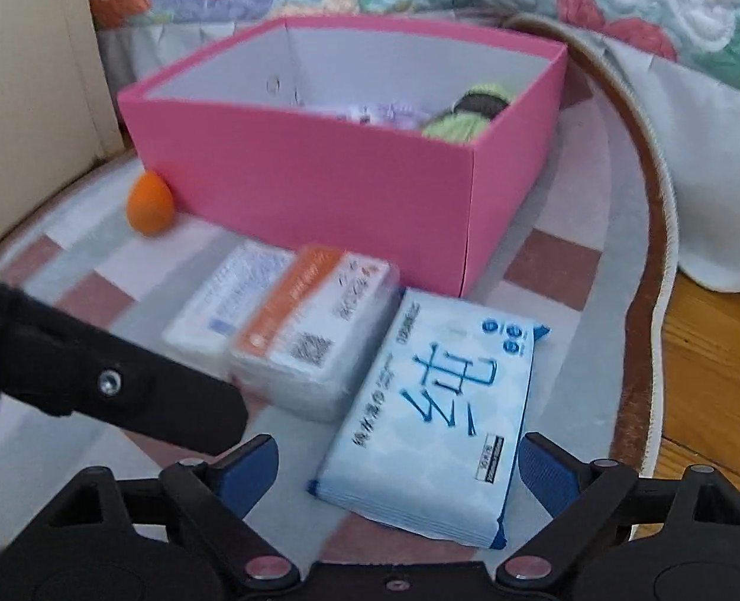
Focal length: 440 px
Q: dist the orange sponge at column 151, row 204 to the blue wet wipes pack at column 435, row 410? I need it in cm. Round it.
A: 26
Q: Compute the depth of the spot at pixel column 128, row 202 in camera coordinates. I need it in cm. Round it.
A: 30
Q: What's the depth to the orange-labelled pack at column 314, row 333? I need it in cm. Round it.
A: 20
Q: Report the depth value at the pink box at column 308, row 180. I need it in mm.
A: 234
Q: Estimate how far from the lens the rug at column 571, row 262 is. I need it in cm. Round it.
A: 28
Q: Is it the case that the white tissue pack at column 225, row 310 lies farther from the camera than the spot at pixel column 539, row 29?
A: no
